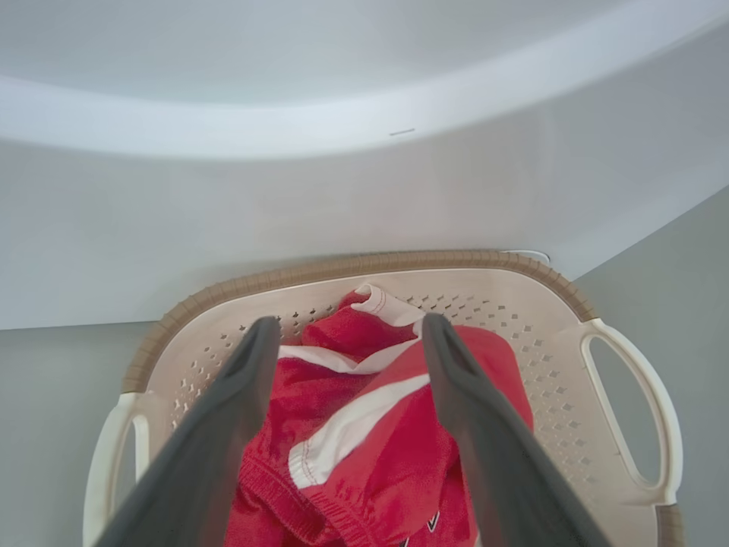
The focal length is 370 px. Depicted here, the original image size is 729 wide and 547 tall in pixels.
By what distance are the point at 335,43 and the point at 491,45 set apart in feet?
0.199

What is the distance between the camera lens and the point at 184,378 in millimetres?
242

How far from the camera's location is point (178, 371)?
0.782 feet

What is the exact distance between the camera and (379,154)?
0.171 m

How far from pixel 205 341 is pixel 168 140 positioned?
13.9 cm

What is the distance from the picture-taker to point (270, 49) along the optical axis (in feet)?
0.435

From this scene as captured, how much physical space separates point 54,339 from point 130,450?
0.189 meters

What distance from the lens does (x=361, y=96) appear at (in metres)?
0.155

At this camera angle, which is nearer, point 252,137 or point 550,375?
point 252,137

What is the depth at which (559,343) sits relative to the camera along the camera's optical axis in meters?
0.267

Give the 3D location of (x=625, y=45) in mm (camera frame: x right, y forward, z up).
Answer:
(98, 136, 85)

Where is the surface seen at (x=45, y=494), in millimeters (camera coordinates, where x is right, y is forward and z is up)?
(-260, 286, -182)

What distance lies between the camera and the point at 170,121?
15.2 centimetres

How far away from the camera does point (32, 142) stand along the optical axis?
143mm

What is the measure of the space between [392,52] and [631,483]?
276 millimetres

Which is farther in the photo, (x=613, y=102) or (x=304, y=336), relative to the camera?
(x=304, y=336)

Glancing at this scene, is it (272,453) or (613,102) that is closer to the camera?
(613,102)

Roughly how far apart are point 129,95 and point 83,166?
0.137ft

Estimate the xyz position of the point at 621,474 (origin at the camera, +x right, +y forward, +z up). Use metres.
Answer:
(0.160, 0.234, -0.125)

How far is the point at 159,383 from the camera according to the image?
22.8 centimetres

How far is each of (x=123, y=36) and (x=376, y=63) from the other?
91 mm
